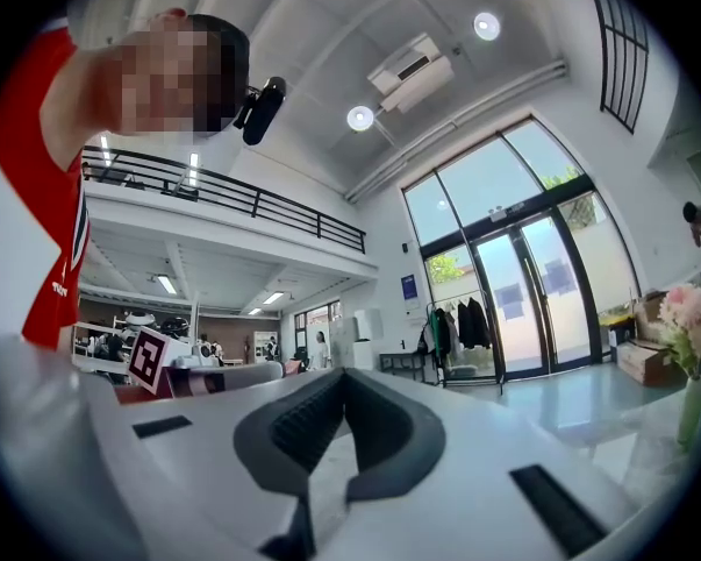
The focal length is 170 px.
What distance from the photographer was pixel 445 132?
272.7 cm

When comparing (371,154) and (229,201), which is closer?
(229,201)

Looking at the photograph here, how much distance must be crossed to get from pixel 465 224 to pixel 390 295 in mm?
2049

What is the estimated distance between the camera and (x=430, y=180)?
3577 millimetres

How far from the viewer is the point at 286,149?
3543 mm

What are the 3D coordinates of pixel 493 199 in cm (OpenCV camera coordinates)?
(263.6, -148.8, 255.3)

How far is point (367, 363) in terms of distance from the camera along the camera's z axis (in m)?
3.267

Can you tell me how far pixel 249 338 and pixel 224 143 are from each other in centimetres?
643.4

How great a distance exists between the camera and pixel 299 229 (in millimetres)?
3217

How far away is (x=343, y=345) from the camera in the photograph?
390.6 centimetres

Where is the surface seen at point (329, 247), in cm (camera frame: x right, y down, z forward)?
(-38.9, -61.8, 321.6)

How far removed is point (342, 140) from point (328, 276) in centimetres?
357.0

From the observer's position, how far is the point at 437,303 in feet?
9.940

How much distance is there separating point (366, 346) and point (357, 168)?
4.832 meters

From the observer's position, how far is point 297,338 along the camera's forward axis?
6391 millimetres

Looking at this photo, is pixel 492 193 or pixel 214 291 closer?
pixel 492 193

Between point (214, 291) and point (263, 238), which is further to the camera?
point (214, 291)
